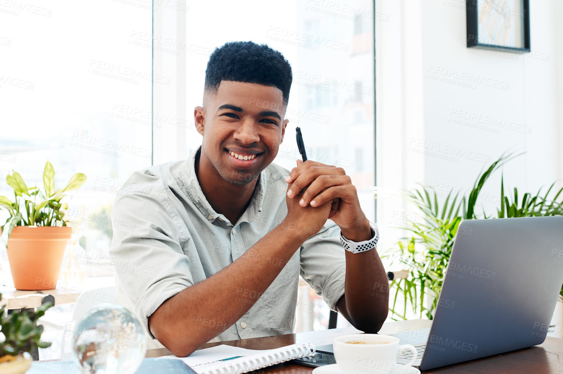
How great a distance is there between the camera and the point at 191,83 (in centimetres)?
225

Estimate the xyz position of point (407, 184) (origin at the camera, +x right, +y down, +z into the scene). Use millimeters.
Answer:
(646, -15, 2706)

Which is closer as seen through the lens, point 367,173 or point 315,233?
point 315,233

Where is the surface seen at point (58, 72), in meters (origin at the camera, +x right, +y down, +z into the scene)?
(-0.85, -0.44, 1.99)

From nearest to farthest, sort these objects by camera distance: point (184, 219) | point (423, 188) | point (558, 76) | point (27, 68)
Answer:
1. point (184, 219)
2. point (27, 68)
3. point (423, 188)
4. point (558, 76)

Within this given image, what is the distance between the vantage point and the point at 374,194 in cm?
278

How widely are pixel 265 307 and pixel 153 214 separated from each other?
42 centimetres

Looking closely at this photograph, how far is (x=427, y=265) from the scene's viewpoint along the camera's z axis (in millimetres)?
2424

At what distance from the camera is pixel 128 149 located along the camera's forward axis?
7.02 ft

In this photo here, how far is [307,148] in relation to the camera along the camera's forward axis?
8.70 ft

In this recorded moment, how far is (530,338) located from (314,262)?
64 centimetres

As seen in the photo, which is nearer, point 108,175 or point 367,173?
point 108,175

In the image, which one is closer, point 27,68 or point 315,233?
point 315,233

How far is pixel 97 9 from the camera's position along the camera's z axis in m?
2.09

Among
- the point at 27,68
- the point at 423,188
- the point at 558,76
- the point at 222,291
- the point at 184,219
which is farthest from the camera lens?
the point at 558,76

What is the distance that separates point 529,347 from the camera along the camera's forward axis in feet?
3.41

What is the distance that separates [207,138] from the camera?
1.42 m

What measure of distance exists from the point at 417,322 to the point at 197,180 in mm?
695

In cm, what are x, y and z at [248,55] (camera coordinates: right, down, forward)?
(-9, -36, 141)

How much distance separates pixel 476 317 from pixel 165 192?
2.60 ft

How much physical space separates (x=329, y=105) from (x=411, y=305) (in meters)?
1.07

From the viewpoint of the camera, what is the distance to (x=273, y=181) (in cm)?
162

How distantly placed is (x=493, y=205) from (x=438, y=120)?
55 centimetres
